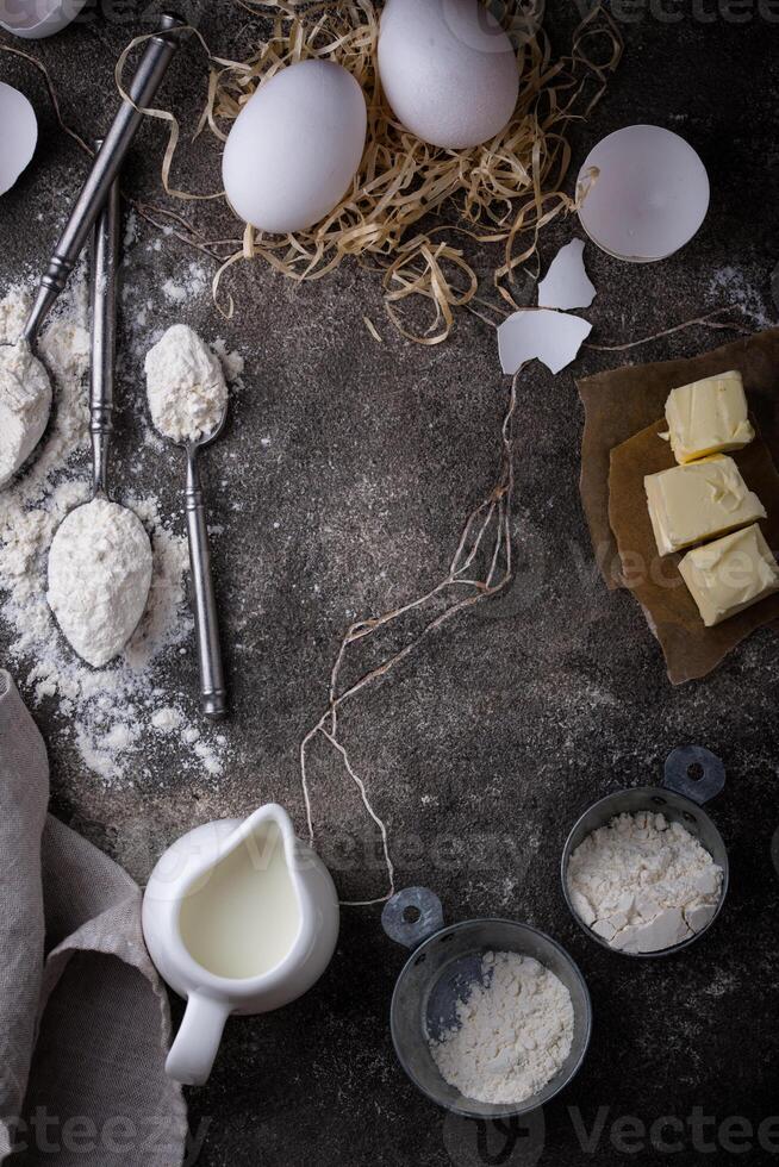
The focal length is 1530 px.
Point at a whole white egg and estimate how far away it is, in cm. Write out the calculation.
Pixel: (295, 147)
Edge pixels: (254, 225), (338, 64)
Size in pixels = sqrt((338 - 254)^2 + (225 - 64)^2) = 182 px
Real size: about 6.2 cm
Depth = focal length * real size / size in pixels = 1530 * 6.2 / 182 = 52.1 cm
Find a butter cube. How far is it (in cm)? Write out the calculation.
Pixel: (699, 503)
Edge pixels: (649, 516), (752, 491)
Size in pixels = sqrt((752 - 649)^2 + (516 - 491)^2) = 106 px
Real size: about 3.7 cm
Depth = focal length * real size / size in pixels = 1530 * 3.7 / 106 = 53.4 cm
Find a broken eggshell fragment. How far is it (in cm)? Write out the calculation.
Pixel: (540, 338)
Edge pixels: (498, 344), (590, 331)
Size in pixels = sqrt((590 - 498)^2 + (344 - 331)^2) = 93 px
Real size: about 3.4 cm
Depth = focal length * real size / size in pixels = 1530 * 3.4 / 93 = 55.9 cm
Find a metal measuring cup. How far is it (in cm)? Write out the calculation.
Pixel: (453, 980)
Edge pixels: (396, 894), (546, 1102)
Size in pixels = sqrt((546 - 396)^2 + (1102 - 894)^2) = 256 px
Real size: about 8.9 cm
Depth = focal length * real size / size in pixels = 1530 * 8.9 / 256 = 53.2 cm
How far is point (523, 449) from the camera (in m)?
0.559
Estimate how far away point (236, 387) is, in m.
0.557
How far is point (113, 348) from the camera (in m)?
0.551
